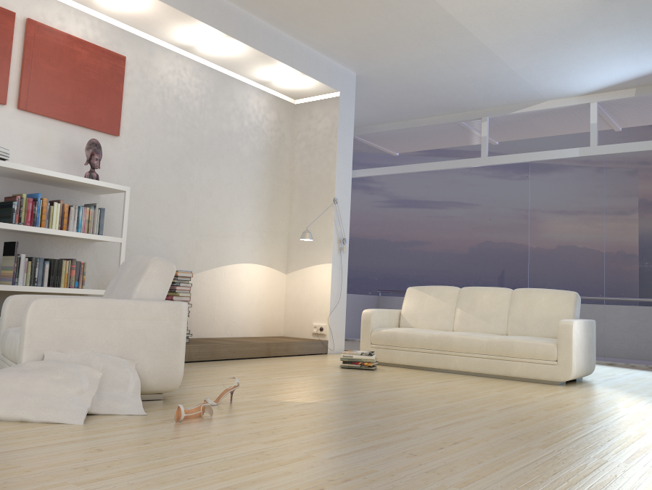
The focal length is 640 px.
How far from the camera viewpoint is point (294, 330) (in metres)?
8.05

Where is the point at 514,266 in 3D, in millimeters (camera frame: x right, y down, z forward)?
(4231, 470, 14505)

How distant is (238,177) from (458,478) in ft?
18.4

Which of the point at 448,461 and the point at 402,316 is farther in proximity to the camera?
the point at 402,316

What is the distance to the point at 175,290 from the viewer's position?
20.3 feet

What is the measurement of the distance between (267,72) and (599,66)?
3977 millimetres

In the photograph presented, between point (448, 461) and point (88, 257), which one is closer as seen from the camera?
point (448, 461)

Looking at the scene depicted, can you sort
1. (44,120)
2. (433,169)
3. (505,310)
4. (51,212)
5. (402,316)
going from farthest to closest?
(433,169), (402,316), (505,310), (44,120), (51,212)

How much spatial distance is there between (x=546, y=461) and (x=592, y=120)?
7.03 m

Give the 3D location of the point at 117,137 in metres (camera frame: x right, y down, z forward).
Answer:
(-2.02, -1.04, 6.17)

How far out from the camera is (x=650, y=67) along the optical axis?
7.70 meters

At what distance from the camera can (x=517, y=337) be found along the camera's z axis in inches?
234

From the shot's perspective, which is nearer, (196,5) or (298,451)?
(298,451)

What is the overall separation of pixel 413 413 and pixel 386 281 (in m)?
10.5

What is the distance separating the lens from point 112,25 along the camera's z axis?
6135 millimetres

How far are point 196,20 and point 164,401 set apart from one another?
12.7 feet

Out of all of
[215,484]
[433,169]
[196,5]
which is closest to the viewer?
[215,484]

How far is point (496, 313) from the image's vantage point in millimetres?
6565

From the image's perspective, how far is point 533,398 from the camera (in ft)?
15.3

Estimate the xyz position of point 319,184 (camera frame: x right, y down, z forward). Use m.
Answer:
(-0.08, -0.76, 8.05)

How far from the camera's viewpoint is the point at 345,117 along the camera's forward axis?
8105mm

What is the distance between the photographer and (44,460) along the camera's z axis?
233 cm

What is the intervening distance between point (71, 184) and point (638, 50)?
20.2ft
